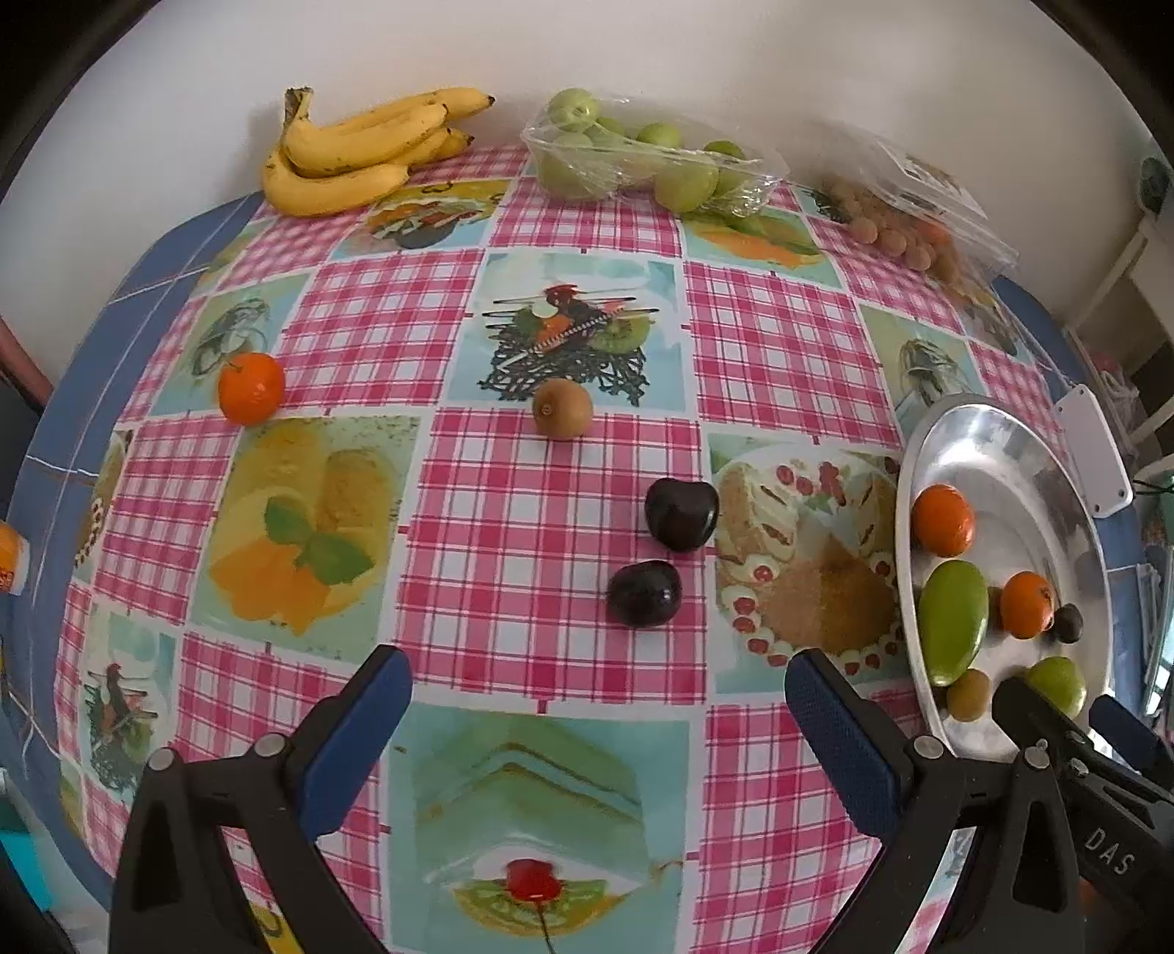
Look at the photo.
What's the grasp width for the kiwi at pixel (562, 408)?
Answer: Probably around 0.024 meters.
If I'm looking through this camera, how far away is the mandarin at pixel (252, 387)?
Answer: 0.167 meters.
Give me the depth of the tabletop at pixel (529, 514).
Answer: Roughly 0.178 meters from the viewpoint.
